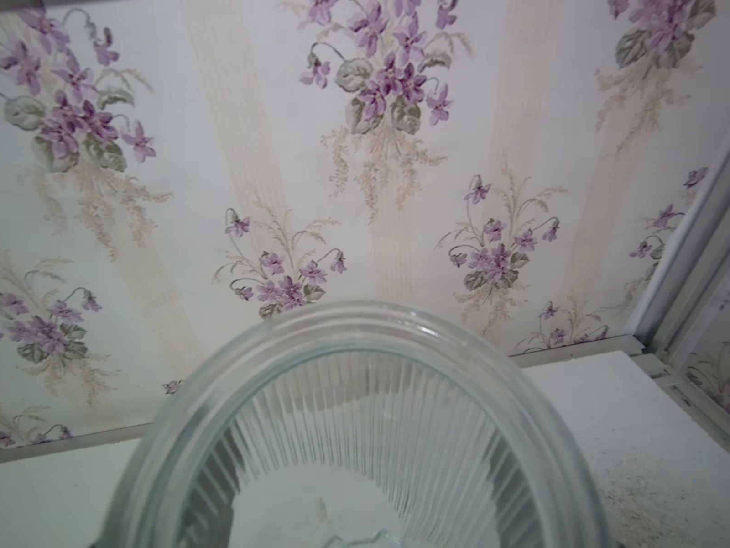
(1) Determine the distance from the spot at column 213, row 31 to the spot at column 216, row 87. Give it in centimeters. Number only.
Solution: 3.3
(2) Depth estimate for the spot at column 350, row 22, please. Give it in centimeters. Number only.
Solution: 22.0
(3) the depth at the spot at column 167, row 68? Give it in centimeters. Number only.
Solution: 22.4
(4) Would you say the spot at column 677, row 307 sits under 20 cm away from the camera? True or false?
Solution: false
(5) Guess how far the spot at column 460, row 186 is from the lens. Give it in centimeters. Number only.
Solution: 28.9
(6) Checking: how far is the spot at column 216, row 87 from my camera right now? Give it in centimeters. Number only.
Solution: 23.4
